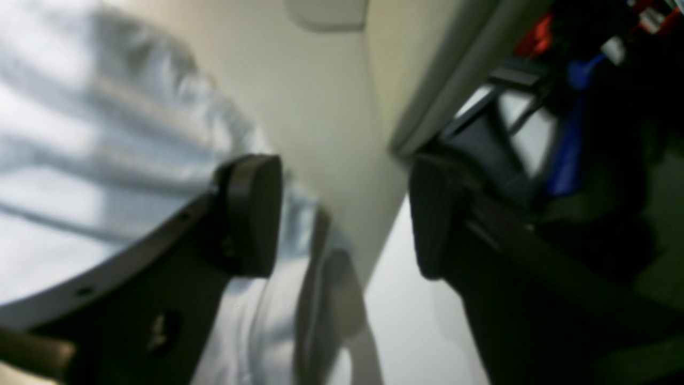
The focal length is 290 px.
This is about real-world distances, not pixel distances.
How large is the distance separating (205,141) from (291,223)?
7.4 centimetres

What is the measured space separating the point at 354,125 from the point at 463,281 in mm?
151

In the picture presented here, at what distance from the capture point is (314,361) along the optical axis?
0.560ft

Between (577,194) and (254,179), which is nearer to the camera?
(254,179)

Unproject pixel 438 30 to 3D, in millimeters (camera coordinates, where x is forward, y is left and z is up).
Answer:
(116, -38, 64)

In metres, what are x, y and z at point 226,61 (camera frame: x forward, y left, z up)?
(0.217, 0.086, 0.098)

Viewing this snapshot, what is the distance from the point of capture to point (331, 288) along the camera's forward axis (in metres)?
0.181

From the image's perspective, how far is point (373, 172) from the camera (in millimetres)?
202

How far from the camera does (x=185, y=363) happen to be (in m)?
0.072

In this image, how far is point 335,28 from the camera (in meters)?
0.231

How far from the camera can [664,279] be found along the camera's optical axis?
197 millimetres

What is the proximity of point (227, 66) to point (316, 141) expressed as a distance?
88 millimetres

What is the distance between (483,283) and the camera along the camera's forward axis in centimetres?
7.2

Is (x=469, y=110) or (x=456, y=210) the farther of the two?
(x=469, y=110)

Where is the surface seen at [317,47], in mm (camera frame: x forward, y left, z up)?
(225, 19, 112)

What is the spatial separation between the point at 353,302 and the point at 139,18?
0.850ft

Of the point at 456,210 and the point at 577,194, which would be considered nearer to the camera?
the point at 456,210

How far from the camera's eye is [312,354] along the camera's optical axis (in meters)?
0.171

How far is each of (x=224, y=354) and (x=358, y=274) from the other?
8.9cm

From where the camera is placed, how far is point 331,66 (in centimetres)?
22.2

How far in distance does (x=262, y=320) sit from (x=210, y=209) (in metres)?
0.115
